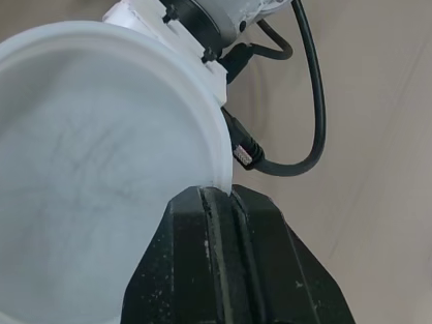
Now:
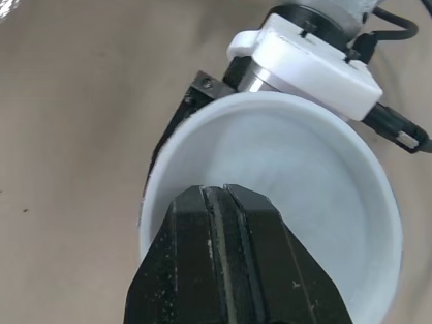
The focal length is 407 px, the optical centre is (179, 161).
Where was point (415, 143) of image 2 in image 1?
[249, 160]
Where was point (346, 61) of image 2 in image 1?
[203, 60]
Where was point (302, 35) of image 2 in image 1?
[164, 19]
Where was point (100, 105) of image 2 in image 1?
out of view
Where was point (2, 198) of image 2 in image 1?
out of view
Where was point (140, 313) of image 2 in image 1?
on the gripper
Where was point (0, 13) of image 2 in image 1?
out of view
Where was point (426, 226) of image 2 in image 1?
hidden
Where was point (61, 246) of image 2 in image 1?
out of view
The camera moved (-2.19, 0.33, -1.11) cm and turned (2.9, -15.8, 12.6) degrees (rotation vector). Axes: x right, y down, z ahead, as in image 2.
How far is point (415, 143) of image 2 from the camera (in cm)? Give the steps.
In image 1: (249, 160)
Lens distortion: small
Corrected for the turn = (249, 160) rotated by (-2.9, 15.8, -12.6) degrees = (373, 152)
Shift in x = 373 - 415 = -42 px
Pixels from centre = 373 - 179 = 194 px
Depth = (focal length · move right - pixels from centre · move ahead) / shift = (407 · (-2.19) - 194 · (-1.11)) / (-42) = (-891.33 - (-215.34)) / (-42) = -675.99 / (-42) = 16.1 cm
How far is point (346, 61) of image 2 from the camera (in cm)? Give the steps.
In image 1: (203, 60)
Lens distortion: small
Corrected for the turn = (203, 60) rotated by (-2.9, 15.8, -12.6) degrees = (297, 62)
Shift in x = 297 - 346 = -49 px
Pixels from centre = 297 - 179 = 118 px
Depth = (focal length · move right - pixels from centre · move ahead) / shift = (407 · (-2.19) - 118 · (-1.11)) / (-49) = (-891.33 - (-130.98)) / (-49) = -760.35 / (-49) = 15.5 cm
